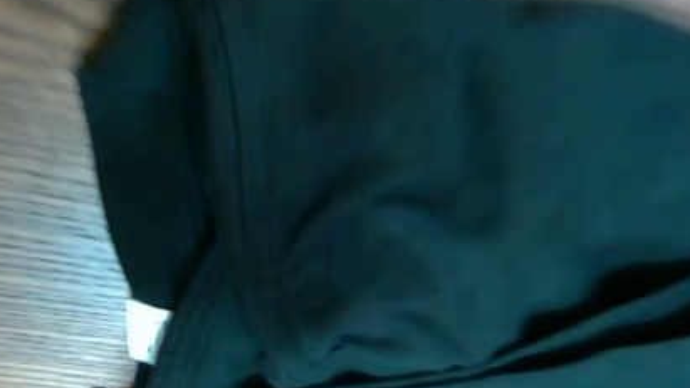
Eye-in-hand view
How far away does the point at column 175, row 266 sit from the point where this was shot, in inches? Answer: It's 6.3 in away.
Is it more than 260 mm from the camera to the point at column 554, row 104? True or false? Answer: False
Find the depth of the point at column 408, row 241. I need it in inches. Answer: It's about 6.6 in away.
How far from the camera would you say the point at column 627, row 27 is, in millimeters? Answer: Roughly 153 mm.
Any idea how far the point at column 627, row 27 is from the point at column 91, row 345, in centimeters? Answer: That's roughly 18.3 cm.
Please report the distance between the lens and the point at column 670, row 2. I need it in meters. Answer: Roughly 0.155 m.
